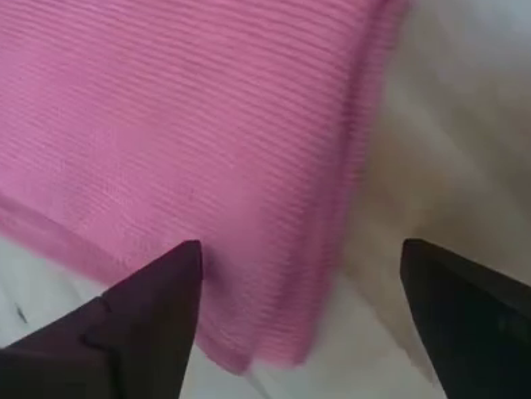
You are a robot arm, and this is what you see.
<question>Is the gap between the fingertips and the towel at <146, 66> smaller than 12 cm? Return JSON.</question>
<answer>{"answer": true}</answer>
